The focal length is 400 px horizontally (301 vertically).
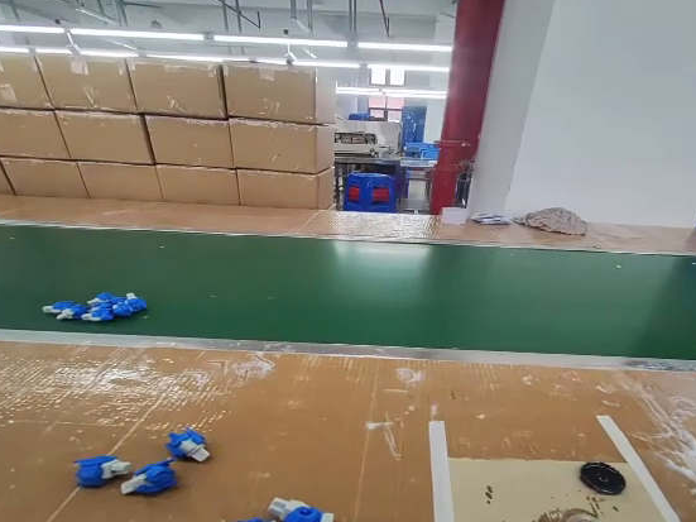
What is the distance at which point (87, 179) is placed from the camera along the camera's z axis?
187.0cm

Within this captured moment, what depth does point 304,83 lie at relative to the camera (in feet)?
4.728

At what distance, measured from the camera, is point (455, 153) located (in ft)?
6.161

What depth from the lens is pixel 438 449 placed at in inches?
13.45

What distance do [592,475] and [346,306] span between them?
1252 mm

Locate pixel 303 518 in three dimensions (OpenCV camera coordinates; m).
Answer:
(-0.032, 0.242, 0.266)

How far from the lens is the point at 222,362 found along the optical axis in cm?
50.0

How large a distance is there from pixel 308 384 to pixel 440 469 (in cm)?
18.5

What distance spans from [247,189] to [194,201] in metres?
0.232

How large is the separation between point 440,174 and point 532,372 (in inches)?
67.08

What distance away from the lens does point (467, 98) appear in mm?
1822

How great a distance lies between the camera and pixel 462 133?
6.055 ft

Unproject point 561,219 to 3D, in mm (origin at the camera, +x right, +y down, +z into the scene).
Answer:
(670, -171, 1224)

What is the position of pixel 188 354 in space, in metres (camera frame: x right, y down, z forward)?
(-0.199, 0.158, 0.521)

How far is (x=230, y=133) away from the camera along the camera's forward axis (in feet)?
5.222

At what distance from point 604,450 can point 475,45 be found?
6.590 feet

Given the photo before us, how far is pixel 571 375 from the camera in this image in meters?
0.448
